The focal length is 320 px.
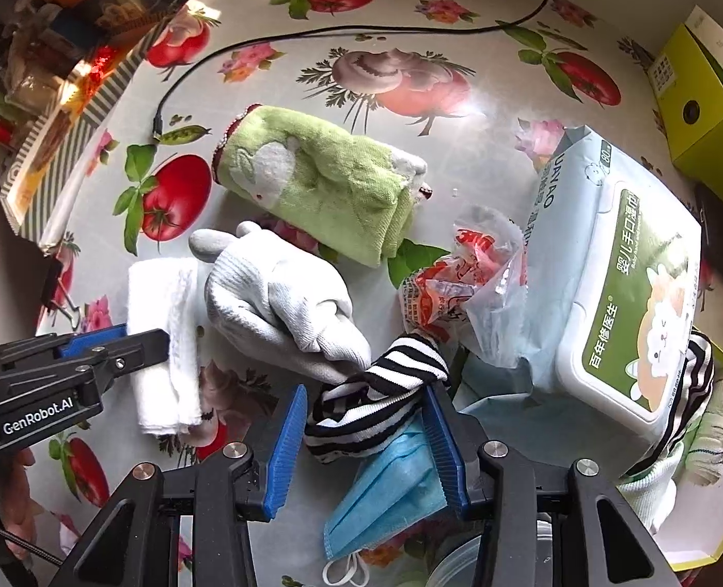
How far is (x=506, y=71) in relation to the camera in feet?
0.59

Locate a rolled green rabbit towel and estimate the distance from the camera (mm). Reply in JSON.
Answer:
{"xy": [321, 183], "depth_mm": 146}

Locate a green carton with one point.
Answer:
(713, 110)

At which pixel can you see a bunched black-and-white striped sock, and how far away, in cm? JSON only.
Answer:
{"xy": [367, 399], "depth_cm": 11.6}

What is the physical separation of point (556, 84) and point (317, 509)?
13.39 inches

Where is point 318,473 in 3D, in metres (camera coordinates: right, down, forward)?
(-0.023, 0.097, 0.151)

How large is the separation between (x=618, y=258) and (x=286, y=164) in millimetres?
152

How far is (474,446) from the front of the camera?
77mm

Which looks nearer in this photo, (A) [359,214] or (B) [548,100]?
(A) [359,214]

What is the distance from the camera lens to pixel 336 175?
0.451 feet

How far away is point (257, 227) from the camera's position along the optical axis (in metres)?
0.14

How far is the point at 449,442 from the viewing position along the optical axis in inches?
3.16

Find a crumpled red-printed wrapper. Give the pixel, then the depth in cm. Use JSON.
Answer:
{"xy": [466, 276], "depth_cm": 12.6}

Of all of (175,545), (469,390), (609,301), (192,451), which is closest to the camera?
(175,545)

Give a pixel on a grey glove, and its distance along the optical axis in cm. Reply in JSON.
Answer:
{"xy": [280, 296], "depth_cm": 11.8}

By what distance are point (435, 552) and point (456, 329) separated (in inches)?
4.85

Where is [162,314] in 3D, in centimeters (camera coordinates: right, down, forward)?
(-11.3, 1.1, 15.5)

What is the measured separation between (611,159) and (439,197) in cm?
9.7

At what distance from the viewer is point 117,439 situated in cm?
16.8

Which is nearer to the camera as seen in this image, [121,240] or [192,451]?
[192,451]

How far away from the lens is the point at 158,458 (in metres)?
0.16

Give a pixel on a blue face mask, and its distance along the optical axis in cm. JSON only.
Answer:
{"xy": [389, 493], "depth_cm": 10.2}

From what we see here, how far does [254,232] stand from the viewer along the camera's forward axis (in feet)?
0.45
